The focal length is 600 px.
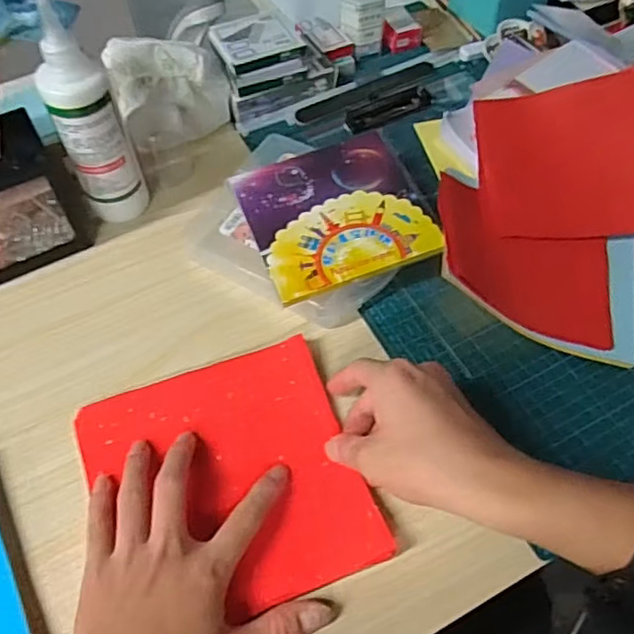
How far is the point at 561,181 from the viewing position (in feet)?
1.738

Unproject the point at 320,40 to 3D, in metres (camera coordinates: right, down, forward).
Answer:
(0.003, -0.300, 0.658)

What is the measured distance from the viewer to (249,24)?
0.603m

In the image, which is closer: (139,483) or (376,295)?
(139,483)

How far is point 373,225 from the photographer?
19.16 inches

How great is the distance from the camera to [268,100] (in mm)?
614

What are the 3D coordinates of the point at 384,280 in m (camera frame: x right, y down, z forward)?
(0.055, -0.030, 0.493)

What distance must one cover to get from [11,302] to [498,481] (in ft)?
1.345

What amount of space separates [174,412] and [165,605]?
146 millimetres

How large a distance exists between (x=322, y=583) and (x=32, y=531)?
198 millimetres

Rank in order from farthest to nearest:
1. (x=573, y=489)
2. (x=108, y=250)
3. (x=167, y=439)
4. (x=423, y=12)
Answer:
(x=423, y=12) > (x=108, y=250) > (x=167, y=439) > (x=573, y=489)

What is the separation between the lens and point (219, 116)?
613 millimetres

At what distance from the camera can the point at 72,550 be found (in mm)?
394

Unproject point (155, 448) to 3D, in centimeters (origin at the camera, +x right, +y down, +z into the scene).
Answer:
(-11.5, 9.4, 42.6)

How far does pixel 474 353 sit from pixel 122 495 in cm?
27.4

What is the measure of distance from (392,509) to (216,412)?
0.144 metres

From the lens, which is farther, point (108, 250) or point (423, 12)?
point (423, 12)

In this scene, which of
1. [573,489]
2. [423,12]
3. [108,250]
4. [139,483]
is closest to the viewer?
[573,489]

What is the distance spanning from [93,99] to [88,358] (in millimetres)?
201

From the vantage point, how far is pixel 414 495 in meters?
0.338

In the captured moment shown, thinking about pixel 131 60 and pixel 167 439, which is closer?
pixel 167 439

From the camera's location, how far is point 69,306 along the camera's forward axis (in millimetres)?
502

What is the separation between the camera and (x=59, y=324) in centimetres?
49.2
